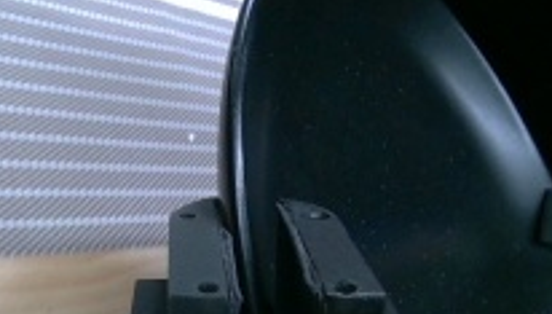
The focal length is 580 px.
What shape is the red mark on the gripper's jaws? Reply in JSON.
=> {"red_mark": null, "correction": "There is no red mark visible on the gripper's jaws; they are plain dark grey or black with small round holes."}
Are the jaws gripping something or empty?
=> The jaws are on either side of the rim of a dark, curved object.
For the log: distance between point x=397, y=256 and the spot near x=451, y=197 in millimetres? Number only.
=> 45
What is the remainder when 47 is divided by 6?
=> The remainder is 5, since 6 times 7 is 42.
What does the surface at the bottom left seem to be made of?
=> It seems to be made of light-coloured wood.
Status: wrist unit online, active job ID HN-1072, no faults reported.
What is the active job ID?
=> It's HN-1072.
